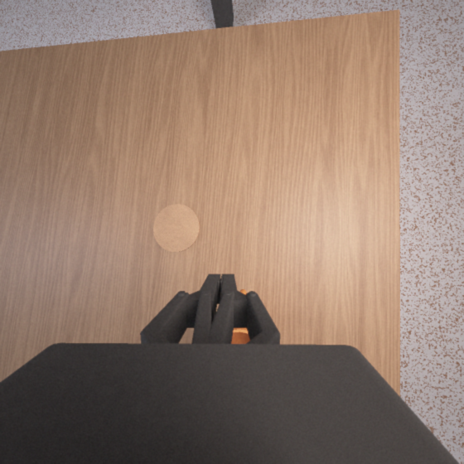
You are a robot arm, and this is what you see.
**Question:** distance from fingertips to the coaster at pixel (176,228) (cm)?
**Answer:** Approx. 22.7cm.

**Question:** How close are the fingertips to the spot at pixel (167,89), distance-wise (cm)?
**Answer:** Approx. 44.4cm.

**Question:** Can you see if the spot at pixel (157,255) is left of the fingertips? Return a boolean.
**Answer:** True

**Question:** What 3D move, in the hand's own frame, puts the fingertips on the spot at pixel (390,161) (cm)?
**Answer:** Right: 28.2cm / up: 14.4cm / forward: 18.0cm.

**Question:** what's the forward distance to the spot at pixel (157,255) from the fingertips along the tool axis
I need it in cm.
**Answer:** Approx. 20.0cm.

